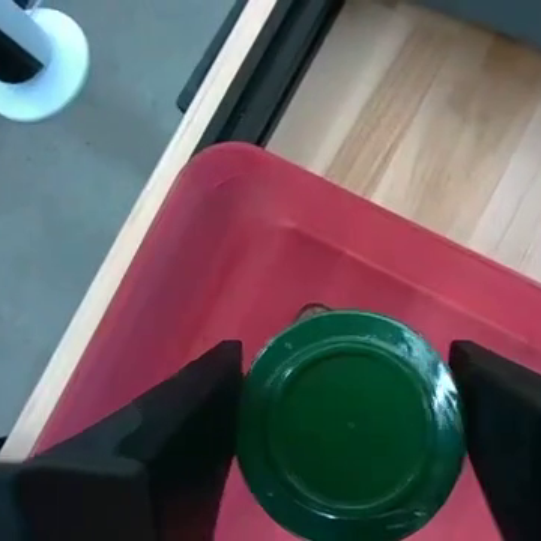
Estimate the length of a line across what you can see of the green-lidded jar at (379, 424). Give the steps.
Physical span ≈ 4.2 cm
Opposite edges: (238, 424), (463, 424)
Span in the image = 463 - 238 = 225 px
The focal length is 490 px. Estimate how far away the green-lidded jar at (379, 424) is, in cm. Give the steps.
Distance from the camera = focal length × physical span / span in the image = 490 × 4.2 / 225 = 9.1 cm
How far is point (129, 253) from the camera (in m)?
0.219
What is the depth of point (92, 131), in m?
1.196
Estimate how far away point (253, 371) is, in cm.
9.6
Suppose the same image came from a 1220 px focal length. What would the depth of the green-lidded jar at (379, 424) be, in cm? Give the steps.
Distance from the camera = focal length × physical span / span in the image = 1220 × 4.2 / 225 = 22.8 cm
